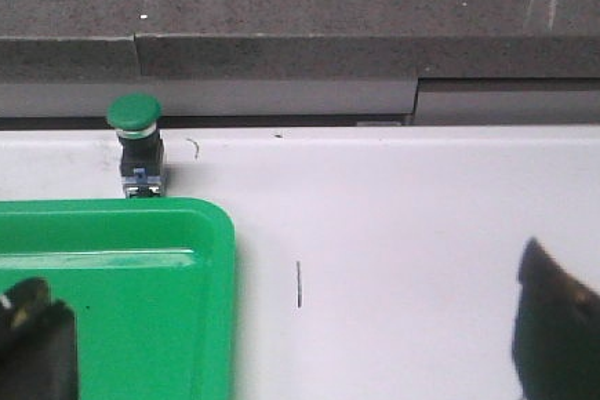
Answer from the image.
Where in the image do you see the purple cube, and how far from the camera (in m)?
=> I don't see a purple cube.
